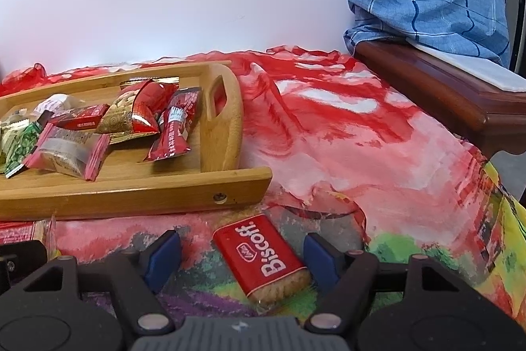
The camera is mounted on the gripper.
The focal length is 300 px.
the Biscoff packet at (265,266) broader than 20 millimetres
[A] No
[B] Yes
[B]
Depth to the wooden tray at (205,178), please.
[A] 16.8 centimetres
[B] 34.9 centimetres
[A]
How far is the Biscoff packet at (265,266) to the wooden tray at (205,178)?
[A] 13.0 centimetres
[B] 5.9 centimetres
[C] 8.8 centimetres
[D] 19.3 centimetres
[B]
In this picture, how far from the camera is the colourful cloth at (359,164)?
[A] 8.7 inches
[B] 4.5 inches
[A]
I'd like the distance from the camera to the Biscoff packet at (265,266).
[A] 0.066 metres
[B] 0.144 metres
[B]
